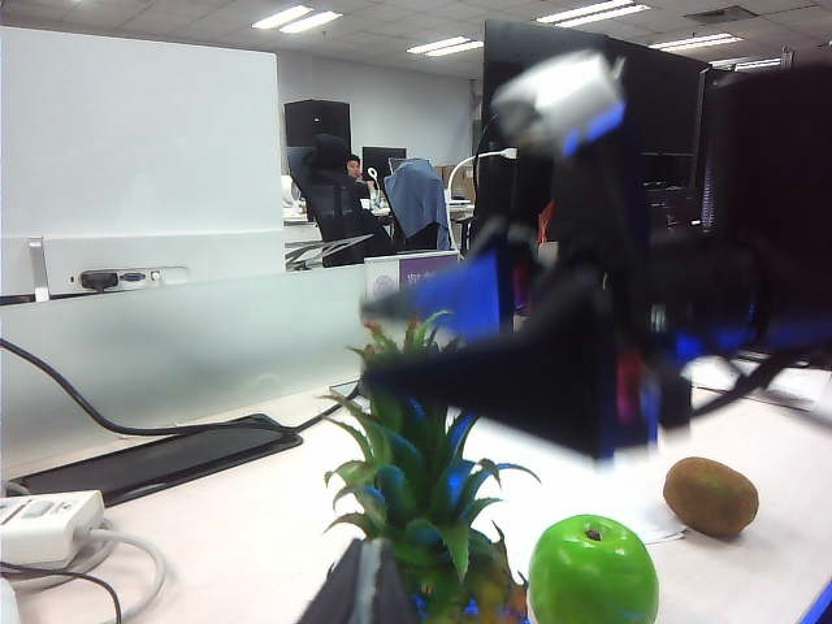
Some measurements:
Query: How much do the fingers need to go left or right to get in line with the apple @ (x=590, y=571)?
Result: That's 10.2 centimetres to the right.
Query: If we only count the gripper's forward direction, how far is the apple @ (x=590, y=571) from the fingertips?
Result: 16.3 centimetres ahead.
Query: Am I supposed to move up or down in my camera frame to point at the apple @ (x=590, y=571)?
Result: Shift down.
